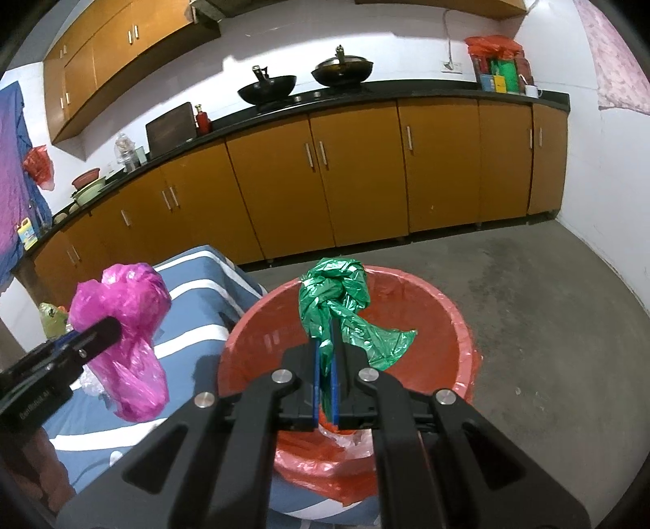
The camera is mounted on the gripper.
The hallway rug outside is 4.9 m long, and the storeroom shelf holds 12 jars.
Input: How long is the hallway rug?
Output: 4.9 m
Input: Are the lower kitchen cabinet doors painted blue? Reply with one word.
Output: No
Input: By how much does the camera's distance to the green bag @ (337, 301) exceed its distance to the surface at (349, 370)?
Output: 5.5 cm
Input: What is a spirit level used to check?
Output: Whether a surface is level or plumb
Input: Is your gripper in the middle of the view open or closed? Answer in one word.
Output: Closed
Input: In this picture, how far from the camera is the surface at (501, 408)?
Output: 49.5 cm
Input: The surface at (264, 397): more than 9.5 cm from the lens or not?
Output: no
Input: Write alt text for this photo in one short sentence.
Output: Two robot grippers hold a pink bag and a green bag near a red bin in a kitchen.
